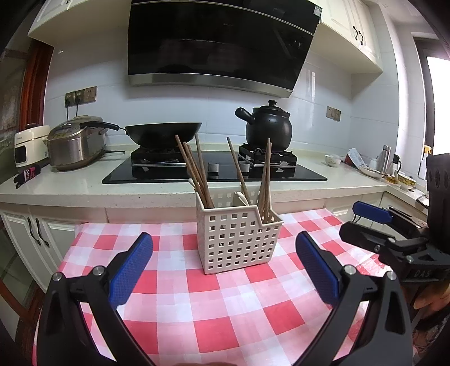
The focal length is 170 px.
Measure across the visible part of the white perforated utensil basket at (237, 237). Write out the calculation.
Actual size ≈ 15.8 cm
Edges: (236, 186), (242, 267)
Apparent size = √((242 − 236)² + (267 − 186)²) = 81 px
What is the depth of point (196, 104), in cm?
88.0
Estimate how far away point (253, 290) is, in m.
0.27
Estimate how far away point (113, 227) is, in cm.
39.0
